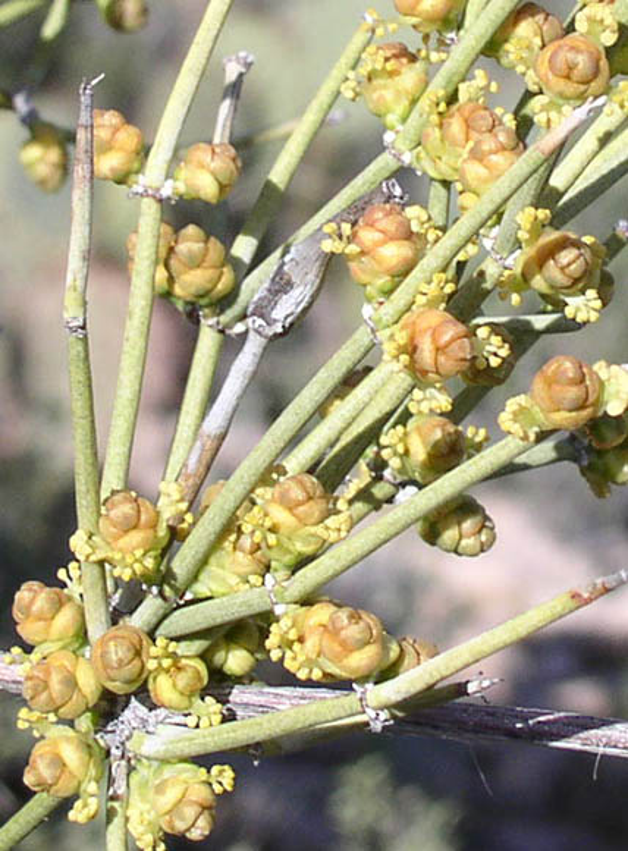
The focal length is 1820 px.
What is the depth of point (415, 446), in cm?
18.0
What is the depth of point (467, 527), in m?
0.189
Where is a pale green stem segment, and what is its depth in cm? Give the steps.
Position in the image: (81, 364)
Endpoints: (81, 87), (90, 637)
Apparent size = sqrt((90 - 81)^2 + (637 - 87)^2) = 550 px
Actual size ≈ 5.0 cm
Distance from the camera = focal length * actual size / apparent size = 1820 * 5.0 / 550 = 16.5 cm
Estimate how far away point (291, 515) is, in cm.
17.6
